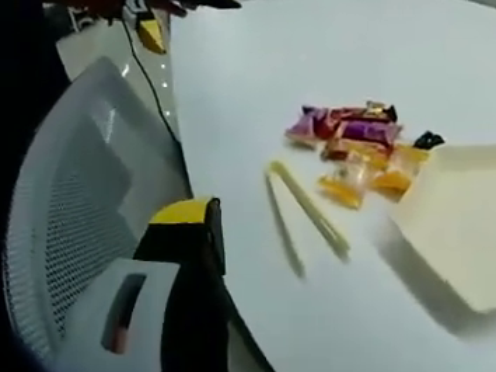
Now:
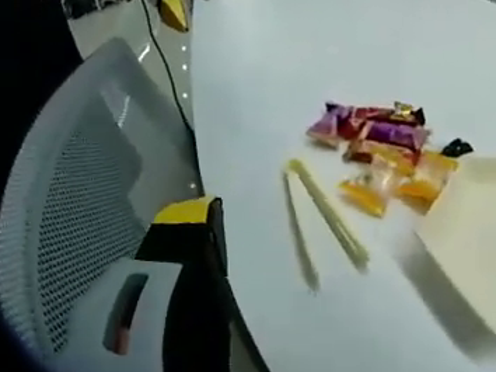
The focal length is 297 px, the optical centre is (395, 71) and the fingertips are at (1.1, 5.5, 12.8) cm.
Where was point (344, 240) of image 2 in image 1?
[326, 232]
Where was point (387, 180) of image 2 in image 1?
[362, 174]
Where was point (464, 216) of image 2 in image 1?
[437, 203]
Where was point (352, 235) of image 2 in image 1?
[333, 226]
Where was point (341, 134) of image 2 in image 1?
[317, 134]
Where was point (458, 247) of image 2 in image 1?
[433, 232]
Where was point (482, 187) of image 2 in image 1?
[454, 175]
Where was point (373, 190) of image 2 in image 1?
[349, 184]
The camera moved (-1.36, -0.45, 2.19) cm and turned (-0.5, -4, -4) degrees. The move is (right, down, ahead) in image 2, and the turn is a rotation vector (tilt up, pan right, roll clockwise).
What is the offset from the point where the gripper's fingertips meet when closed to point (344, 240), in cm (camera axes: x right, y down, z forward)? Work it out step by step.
In image 1: (326, 232)
Lens distortion: too large to triangulate
Depth ≈ 23.4 cm
Right of the camera ≈ -4.6 cm
Down from the camera ≈ 15.2 cm
From the fingertips = (right, down, depth) − fingertips = (-4.6, 15.2, 23.4) − (1.1, 5.5, 12.8) = (-5.7, 9.7, 10.6) cm
Is that point where the fingertips would close? no
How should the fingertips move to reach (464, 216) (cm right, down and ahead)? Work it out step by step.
In image 1: (437, 203)
Lens distortion: too large to triangulate
Depth ≈ 26.3 cm
Right of the camera ≈ 6.8 cm
Down from the camera ≈ 14.3 cm
From the fingertips = (right, down, depth) − fingertips = (6.8, 14.3, 26.3) − (1.1, 5.5, 12.8) = (5.7, 8.8, 13.5) cm
Is that point where the fingertips would close? no
